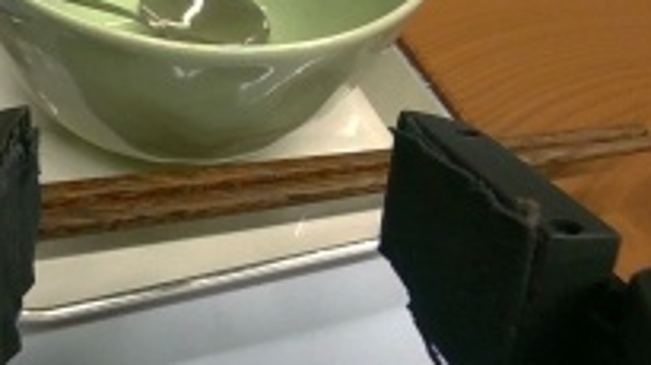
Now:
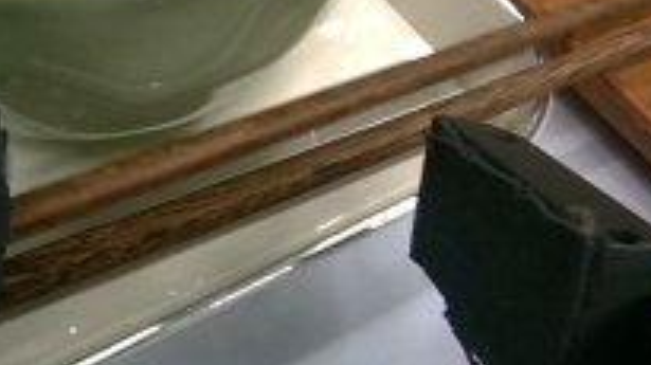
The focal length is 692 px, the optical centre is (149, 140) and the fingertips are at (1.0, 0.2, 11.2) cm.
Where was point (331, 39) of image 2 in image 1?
[331, 126]
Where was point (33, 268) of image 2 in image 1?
[94, 216]
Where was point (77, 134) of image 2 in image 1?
[145, 155]
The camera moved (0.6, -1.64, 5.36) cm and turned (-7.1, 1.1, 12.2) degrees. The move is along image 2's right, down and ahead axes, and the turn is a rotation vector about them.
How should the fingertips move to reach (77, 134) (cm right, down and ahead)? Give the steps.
In image 1: (145, 155)
Lens distortion: small
With the camera's turn undone = (145, 155) rotated by (7.1, -1.1, -12.2) degrees = (126, 72)
Disparity in y = 72 - 134 = -62 px
Pixels from centre = 72 - 140 = -68 px
Depth = (focal length * move down - pixels from centre * move ahead) / disparity = (692 * (-1.64) - (-68) * 5.36) / (-62) = (-1134.88 - (-364.48)) / (-62) = -770.4 / (-62) = 12.4 cm
Right of the camera = (x - centre x) * depth / focal length = (77 - 149) * 12.4 / 692 = -1.3 cm
Down from the camera = (y - centre y) * depth / focal length = (134 - 140) * 12.4 / 692 = -0.1 cm
From the fingertips = (right, down, depth) - fingertips = (-1.3, -0.1, 12.4) - (1.0, 0.2, 11.2) = (-2.3, -0.3, 1.2) cm
Is that point where the fingertips would close? maybe
